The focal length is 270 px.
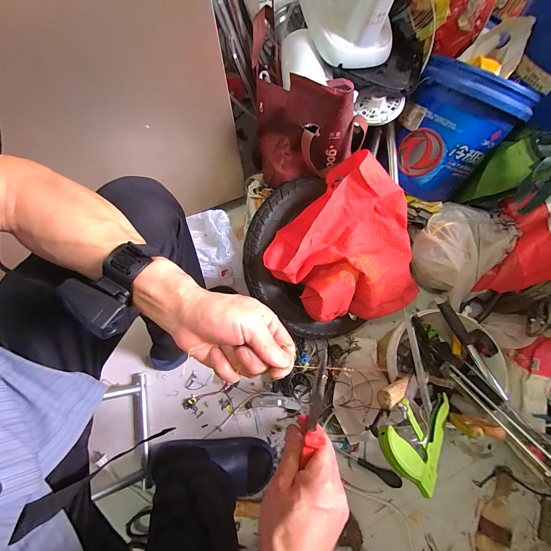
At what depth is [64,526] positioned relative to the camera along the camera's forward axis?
30.9 cm

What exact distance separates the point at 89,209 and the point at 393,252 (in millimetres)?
528

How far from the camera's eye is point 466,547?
0.579 metres

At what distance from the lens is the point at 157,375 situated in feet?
2.289

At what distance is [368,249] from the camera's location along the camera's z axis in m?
0.555

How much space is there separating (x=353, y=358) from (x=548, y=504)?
506mm

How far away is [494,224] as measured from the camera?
26.13 inches

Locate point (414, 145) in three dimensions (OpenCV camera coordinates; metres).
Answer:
(0.338, -0.318, 0.651)

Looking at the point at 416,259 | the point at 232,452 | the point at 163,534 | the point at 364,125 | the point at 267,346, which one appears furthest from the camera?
the point at 416,259

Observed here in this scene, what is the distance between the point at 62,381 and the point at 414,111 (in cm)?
85.3

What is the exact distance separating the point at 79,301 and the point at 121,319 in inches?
1.71

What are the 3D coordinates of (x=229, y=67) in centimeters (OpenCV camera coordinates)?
(-12.6, -56.6, 72.5)

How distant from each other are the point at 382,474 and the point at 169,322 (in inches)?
25.21

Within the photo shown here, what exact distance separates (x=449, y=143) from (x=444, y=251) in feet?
0.802

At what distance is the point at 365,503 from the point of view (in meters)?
0.604

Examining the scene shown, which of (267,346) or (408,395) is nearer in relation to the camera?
(267,346)

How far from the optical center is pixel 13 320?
336mm

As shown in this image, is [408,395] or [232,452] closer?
[408,395]

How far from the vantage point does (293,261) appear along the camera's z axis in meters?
0.506

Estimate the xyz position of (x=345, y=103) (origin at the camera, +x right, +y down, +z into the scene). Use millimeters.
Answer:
(122, -301, 467)

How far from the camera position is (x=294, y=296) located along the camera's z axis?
24.75 inches

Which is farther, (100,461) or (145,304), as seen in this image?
(100,461)

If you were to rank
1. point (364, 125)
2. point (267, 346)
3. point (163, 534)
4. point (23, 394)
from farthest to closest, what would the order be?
point (364, 125) > point (163, 534) > point (23, 394) > point (267, 346)
